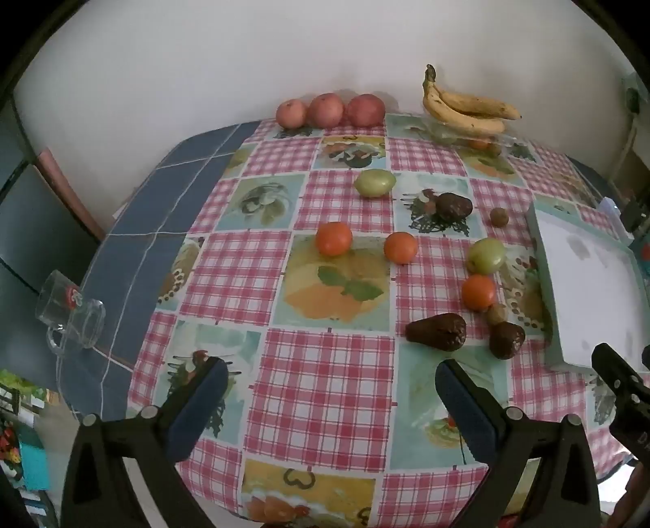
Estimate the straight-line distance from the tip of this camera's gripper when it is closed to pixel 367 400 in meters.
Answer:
0.10

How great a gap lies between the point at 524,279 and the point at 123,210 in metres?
0.76

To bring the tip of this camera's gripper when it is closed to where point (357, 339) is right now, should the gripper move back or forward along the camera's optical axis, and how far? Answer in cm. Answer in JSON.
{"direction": "forward", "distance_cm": 9.7}

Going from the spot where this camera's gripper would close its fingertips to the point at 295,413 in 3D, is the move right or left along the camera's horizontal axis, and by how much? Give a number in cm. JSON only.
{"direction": "left", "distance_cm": 3.0}

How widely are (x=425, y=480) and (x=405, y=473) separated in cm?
2.1

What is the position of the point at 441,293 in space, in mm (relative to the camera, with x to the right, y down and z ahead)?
(116, 8, 241)

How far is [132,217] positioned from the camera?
1.281 ft

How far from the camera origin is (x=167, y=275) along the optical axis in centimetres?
29.6

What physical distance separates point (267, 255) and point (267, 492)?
25.4 cm

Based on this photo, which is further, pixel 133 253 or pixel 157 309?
pixel 133 253

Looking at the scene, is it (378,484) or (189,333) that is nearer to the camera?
(378,484)

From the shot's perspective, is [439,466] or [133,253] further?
[133,253]

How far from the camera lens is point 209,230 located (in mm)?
327

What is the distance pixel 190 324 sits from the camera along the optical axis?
0.834 ft

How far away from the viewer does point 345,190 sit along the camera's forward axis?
33.2 cm

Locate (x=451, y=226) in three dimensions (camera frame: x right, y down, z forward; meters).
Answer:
(0.153, -0.075, 0.283)

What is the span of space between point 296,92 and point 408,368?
60.0 cm

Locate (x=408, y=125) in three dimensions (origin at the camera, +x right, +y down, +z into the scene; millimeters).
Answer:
(167, -339, 430)

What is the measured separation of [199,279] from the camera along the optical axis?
0.935 feet

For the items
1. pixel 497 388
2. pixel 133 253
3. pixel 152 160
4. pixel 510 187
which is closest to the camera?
pixel 497 388

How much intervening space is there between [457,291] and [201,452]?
307 millimetres

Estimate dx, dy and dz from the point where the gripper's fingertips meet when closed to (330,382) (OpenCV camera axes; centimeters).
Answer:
(0.1, 5.1, 7.9)

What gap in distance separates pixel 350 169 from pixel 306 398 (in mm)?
320

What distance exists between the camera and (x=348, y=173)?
349mm

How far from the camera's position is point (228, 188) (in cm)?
37.4

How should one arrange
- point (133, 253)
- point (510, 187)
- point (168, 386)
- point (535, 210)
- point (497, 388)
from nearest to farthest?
point (497, 388), point (168, 386), point (535, 210), point (510, 187), point (133, 253)

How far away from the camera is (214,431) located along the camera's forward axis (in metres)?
0.19
